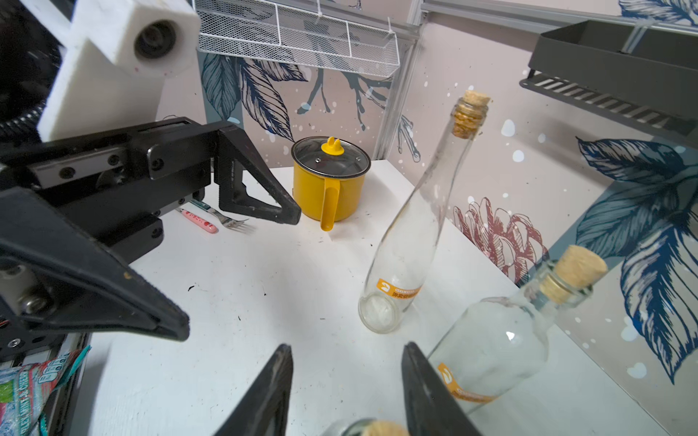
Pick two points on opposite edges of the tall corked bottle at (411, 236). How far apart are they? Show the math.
Real span ≈ 31.9 cm
Opposite edges: (375, 332), (464, 95)
Span in the image = √((464 - 375)² + (332 - 95)²) = 253 px
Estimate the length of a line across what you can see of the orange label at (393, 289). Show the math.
Real span ≈ 5.3 cm
Opposite edges: (376, 286), (416, 294)
Span in the image = √((416 - 376)² + (294 - 286)²) = 41 px
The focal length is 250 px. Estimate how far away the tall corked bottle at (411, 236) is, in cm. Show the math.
Depth = focal length × real span / span in the image = 250 × 31.9 / 253 = 31.5 cm
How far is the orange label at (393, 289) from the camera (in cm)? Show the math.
Depth = focal length × real span / span in the image = 250 × 5.3 / 41 = 32.3 cm
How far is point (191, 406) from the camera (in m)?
0.283
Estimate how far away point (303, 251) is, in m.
0.483
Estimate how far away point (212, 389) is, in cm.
29.8
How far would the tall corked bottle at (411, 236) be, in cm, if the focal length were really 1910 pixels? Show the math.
Depth = focal length × real span / span in the image = 1910 × 31.9 / 253 = 240.8 cm
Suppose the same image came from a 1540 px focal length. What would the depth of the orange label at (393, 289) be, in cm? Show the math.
Depth = focal length × real span / span in the image = 1540 × 5.3 / 41 = 199.1 cm
